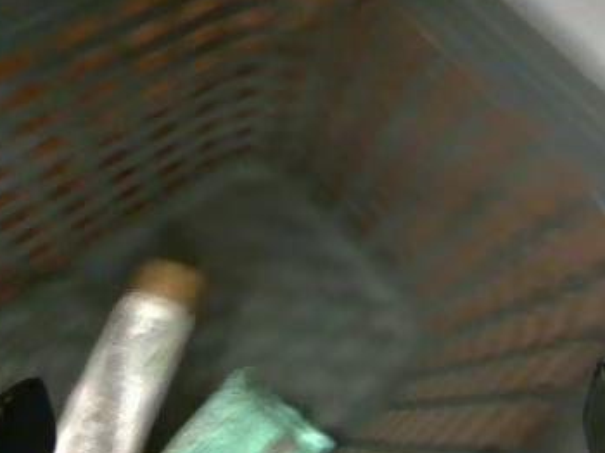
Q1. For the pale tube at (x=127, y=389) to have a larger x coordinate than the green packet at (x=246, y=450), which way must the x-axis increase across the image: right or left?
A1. left

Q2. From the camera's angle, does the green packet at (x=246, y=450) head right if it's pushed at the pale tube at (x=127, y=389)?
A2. no

